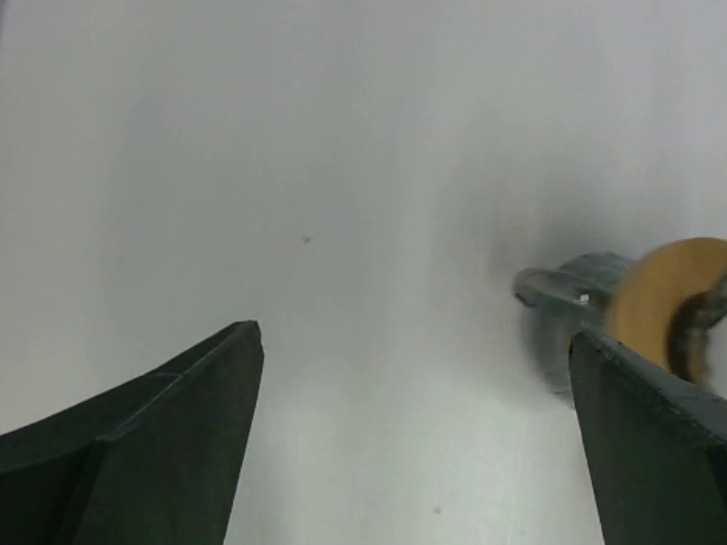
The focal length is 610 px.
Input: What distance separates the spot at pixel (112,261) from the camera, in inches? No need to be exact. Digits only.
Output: 14
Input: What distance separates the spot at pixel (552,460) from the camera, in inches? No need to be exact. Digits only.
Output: 16
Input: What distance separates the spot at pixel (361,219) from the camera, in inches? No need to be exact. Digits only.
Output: 15
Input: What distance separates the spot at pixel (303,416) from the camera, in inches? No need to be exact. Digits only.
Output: 15
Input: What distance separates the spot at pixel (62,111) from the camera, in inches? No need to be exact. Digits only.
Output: 14
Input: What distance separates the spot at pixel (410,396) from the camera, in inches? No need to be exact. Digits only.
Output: 15
